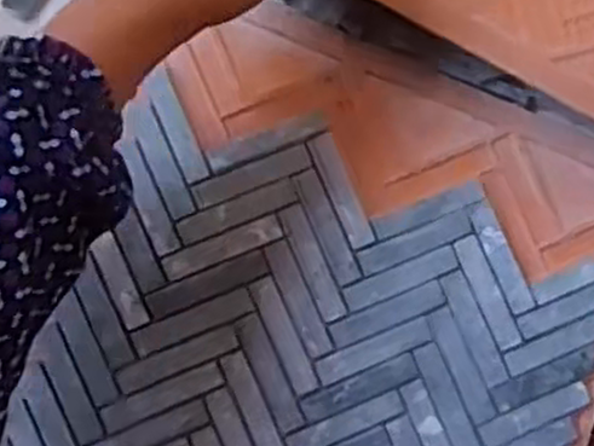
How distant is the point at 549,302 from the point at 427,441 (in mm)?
101

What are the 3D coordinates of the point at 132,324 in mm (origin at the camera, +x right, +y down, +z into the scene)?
(-86, 54, 464)

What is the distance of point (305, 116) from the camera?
0.49m

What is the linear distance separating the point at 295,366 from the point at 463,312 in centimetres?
9.5

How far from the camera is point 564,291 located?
47.5cm

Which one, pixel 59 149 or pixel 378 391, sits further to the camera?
pixel 378 391

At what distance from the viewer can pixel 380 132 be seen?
1.609ft

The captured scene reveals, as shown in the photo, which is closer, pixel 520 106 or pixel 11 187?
pixel 11 187

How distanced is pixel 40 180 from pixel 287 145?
0.17 metres

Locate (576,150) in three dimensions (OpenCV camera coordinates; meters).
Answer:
(0.157, -0.040, 0.498)

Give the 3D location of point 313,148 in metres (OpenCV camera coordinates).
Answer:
(0.010, -0.039, 0.486)

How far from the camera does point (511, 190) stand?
1.614ft

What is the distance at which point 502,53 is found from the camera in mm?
480

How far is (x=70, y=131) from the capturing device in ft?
1.15

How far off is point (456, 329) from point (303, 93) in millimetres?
154

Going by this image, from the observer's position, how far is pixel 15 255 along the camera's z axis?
13.40 inches

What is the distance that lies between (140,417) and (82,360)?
4.2 cm

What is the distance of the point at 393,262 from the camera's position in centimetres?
47.6

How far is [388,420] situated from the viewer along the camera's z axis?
1.495ft

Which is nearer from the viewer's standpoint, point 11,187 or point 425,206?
point 11,187

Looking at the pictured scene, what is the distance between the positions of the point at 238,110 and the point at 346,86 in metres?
0.06
